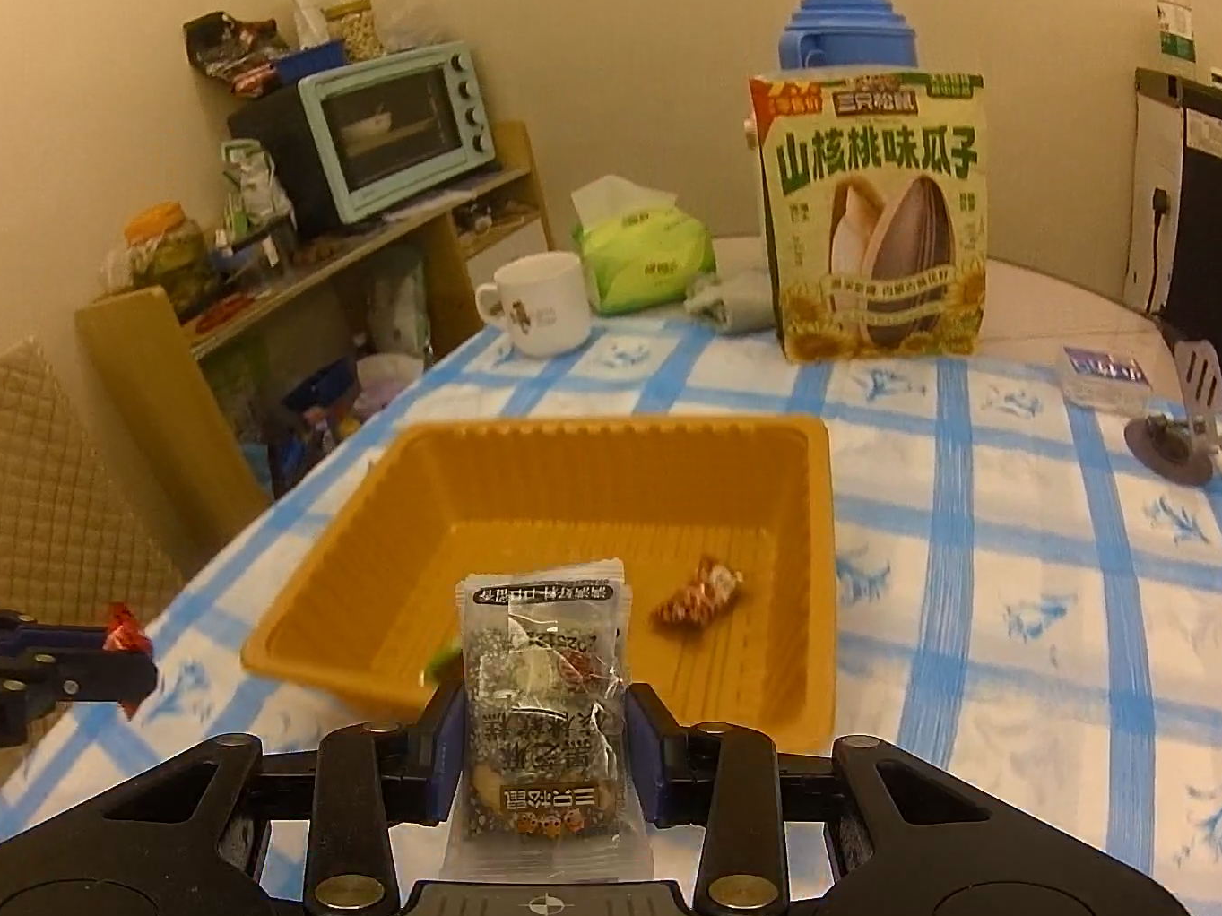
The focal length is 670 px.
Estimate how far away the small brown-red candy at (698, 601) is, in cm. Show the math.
True size ≈ 4.4 cm
Endpoints: (675, 629), (729, 567)
Size in the image = √((729 - 675)² + (629 - 567)²) = 82 px
Distance = focal length · true size / size in the image = 670 · 4.4 / 82 = 36.0 cm
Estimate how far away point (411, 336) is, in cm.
130.3
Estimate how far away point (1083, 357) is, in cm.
41.3
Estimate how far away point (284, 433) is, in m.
1.128
